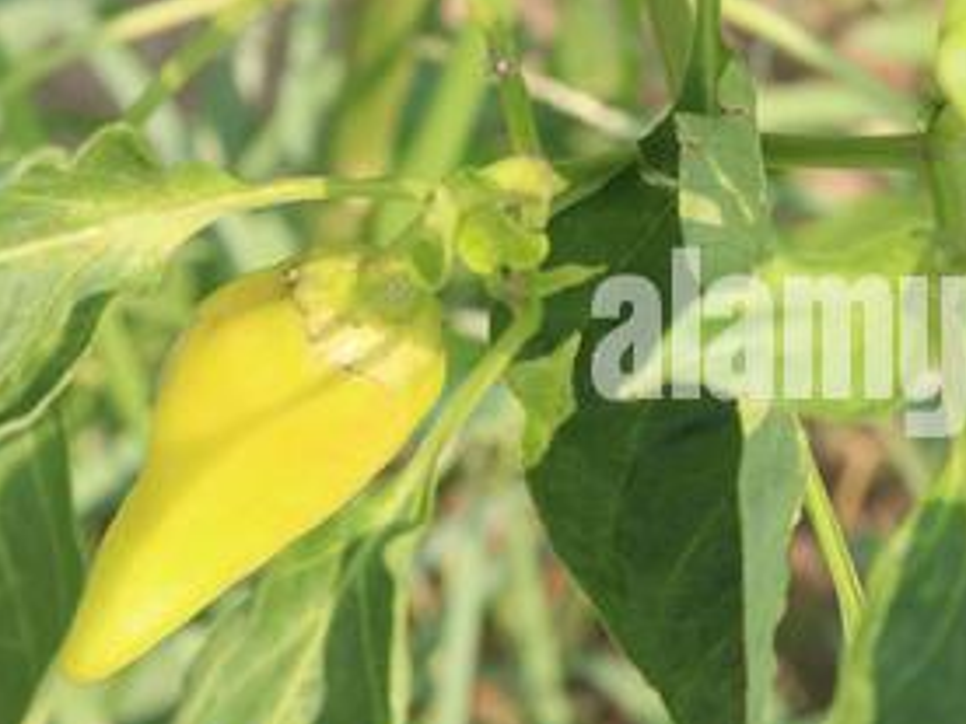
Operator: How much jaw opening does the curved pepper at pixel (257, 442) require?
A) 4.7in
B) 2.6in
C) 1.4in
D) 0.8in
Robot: C)
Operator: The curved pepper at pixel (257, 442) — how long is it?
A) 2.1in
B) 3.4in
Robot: B)
